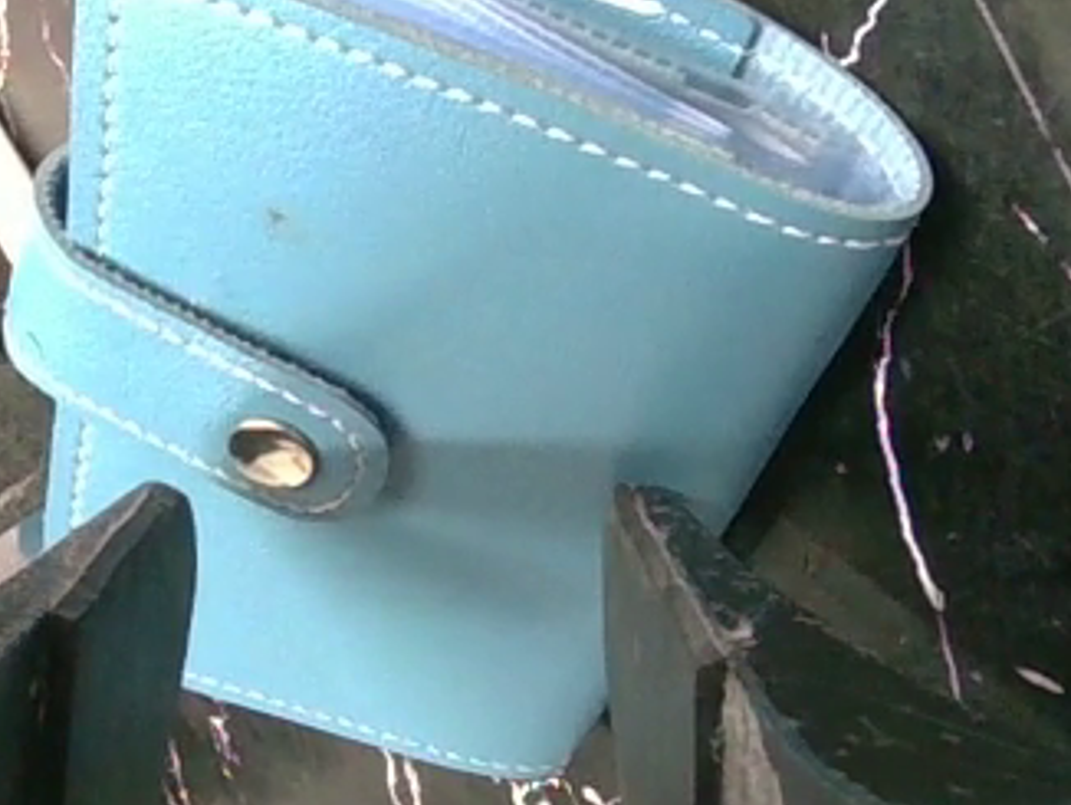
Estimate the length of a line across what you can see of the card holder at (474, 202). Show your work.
Real size ≈ 7.3 cm
Edges: (69, 138), (740, 491)
Apparent size = √((740 - 69)² + (491 - 138)²) = 758 px
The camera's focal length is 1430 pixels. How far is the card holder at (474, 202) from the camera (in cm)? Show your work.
Depth = focal length · real size / apparent size = 1430 · 7.3 / 758 = 13.8 cm
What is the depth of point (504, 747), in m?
0.178
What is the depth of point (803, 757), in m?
0.074
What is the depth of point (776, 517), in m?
0.153
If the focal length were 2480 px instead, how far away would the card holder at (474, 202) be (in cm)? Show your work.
Depth = focal length · real size / apparent size = 2480 · 7.3 / 758 = 23.9 cm
